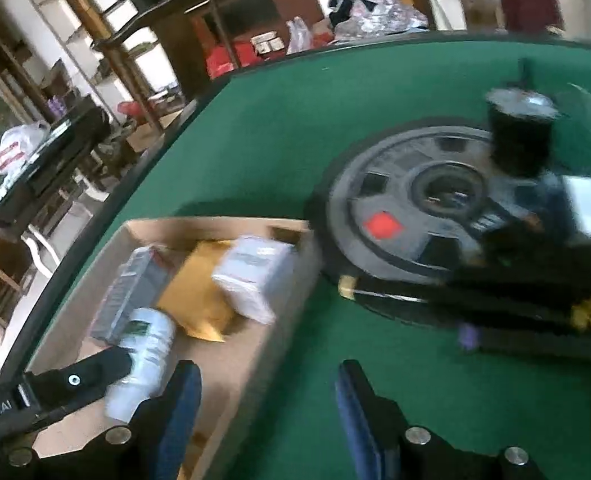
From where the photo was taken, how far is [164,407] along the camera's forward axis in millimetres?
81

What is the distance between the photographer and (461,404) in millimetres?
138

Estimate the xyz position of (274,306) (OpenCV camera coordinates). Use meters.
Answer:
(-0.011, 0.035, 0.181)

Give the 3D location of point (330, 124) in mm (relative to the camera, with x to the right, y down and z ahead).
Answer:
(39, -125, 356)

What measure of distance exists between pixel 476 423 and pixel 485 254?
0.098 m

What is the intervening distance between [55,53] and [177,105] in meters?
1.520

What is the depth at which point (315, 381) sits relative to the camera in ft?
0.566

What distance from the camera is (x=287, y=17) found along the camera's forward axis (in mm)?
1812

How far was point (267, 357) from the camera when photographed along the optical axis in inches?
6.73

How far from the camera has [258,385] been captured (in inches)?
6.51

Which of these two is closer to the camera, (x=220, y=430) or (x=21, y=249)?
(x=220, y=430)

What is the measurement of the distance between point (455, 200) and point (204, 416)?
21.5cm

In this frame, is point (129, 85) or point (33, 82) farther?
point (33, 82)

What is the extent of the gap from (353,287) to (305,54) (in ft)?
1.734

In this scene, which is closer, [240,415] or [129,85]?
[240,415]

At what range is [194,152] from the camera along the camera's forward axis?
0.430m

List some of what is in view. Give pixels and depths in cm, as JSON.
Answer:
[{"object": "round weight plate", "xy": [402, 207], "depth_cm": 23.6}]

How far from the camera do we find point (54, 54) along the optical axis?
2192 millimetres
